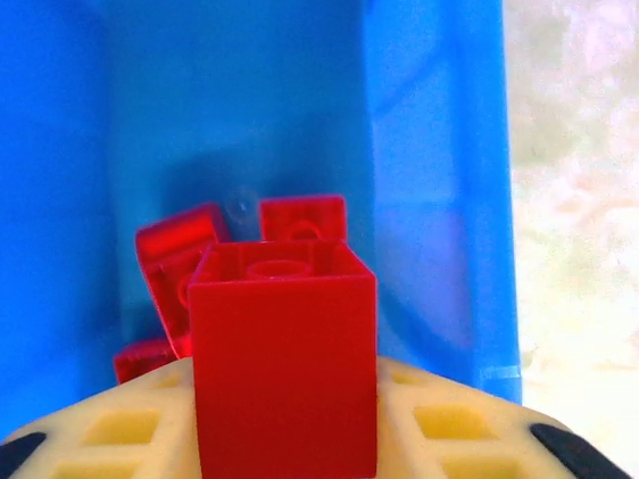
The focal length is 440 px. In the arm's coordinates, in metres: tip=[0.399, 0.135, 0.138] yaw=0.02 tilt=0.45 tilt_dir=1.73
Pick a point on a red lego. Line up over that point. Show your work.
Red lego: pixel (281, 355)
Going straight down, the gripper lands at: (286, 380)
Gap right in the picture ≈ 0.001 m
Gap up in the picture ≈ 0.013 m
Picture right, in the arm's axes = (cos(yaw), sin(yaw)) = (cos(0.02), sin(0.02)) = (1.000, 0.020)
Picture up, in the arm's axes = (-sin(yaw), cos(yaw)) = (-0.020, 1.000)
Move = gap right × picture right + gap up × picture up = 0.001 × (1.000, 0.020) + 0.013 × (-0.020, 1.000) = (0.001, 0.013) m
Target = tip + move = (0.399, 0.135) + (0.001, 0.013) = (0.400, 0.148) m
Distance to move = √(0.001² + 0.013²) = 0.013 m
Already lined up (within 0.02 m)? 0.013 < 0.02, so yes
